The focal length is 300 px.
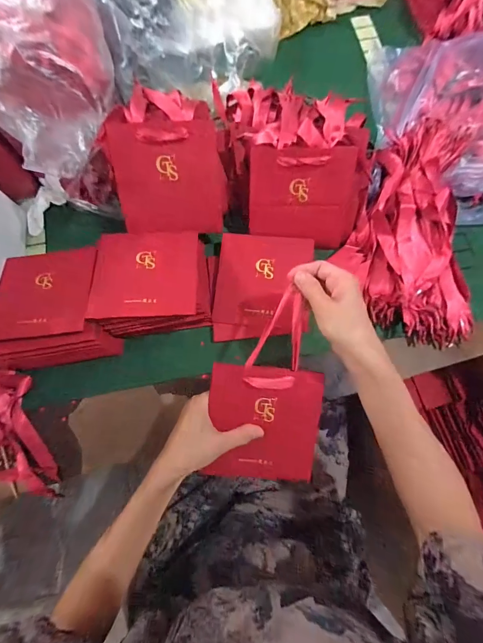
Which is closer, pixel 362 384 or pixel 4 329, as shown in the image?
pixel 362 384

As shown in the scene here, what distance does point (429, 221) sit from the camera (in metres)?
0.448

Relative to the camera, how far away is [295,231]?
18.28 inches

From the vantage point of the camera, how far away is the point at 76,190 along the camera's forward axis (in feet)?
1.574

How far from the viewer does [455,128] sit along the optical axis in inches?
19.08

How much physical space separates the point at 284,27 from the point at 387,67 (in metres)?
0.218

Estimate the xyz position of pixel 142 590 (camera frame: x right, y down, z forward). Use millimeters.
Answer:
(-136, 372, 391)

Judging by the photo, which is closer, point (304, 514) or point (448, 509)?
point (448, 509)

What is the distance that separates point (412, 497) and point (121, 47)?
0.794 meters

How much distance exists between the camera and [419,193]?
0.450 meters

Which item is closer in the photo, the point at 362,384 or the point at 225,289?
the point at 362,384

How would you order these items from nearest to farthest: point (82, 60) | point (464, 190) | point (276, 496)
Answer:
1. point (82, 60)
2. point (464, 190)
3. point (276, 496)

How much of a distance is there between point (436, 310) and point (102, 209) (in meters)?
0.527

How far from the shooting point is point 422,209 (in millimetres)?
449

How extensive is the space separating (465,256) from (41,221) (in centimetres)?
68.5

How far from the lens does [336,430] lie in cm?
52.7

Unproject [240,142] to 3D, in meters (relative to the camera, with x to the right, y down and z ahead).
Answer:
(-0.003, -0.278, 0.482)

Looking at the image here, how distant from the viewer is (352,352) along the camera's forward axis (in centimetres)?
32.4

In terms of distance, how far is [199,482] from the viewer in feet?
1.533

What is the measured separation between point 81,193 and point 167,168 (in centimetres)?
17.1

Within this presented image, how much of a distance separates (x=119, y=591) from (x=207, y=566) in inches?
6.12

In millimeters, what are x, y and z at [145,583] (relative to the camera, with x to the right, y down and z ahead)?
(-133, 366, 396)

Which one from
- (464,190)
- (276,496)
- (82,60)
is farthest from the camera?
(276,496)
